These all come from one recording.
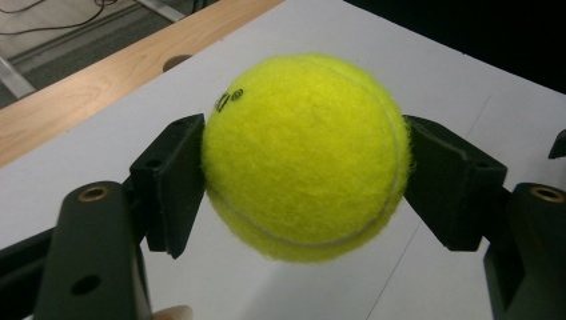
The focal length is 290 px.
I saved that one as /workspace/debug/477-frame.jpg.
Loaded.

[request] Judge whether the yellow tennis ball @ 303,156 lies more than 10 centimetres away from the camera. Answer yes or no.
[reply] no
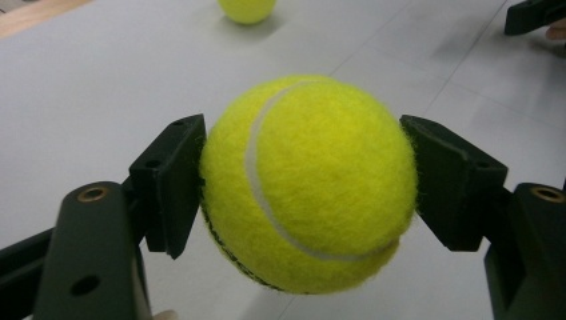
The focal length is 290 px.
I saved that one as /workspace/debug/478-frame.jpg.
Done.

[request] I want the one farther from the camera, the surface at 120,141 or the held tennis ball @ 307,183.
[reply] The more distant is the surface at 120,141.
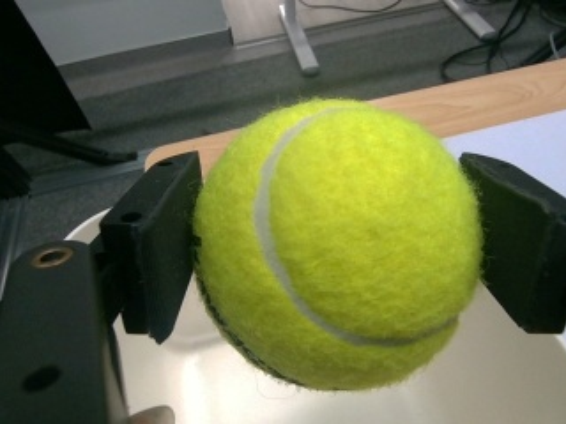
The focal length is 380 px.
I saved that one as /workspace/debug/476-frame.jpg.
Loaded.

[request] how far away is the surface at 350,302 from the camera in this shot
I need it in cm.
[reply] I'd say 7.5 centimetres.
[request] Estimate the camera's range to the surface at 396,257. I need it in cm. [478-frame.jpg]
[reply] The camera is 17.4 centimetres from the surface at 396,257.
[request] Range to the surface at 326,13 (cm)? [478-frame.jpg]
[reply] 34.3 centimetres, roughly.
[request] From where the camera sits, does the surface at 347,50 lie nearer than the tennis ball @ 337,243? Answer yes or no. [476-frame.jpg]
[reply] no
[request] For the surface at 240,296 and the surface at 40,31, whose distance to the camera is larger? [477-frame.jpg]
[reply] The surface at 40,31 is deeper.
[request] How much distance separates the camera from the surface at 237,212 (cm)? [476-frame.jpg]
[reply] The depth is 8.3 centimetres.
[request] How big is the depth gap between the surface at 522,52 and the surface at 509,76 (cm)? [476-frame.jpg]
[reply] Just about 107.6 centimetres.
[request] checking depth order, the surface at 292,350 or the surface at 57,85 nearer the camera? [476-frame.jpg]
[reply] That's the surface at 292,350.
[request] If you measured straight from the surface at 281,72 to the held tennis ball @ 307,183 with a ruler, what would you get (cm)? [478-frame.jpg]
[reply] approx 22.3 centimetres
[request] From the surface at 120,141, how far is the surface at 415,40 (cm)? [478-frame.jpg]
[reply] Straight line: 31.0 centimetres.
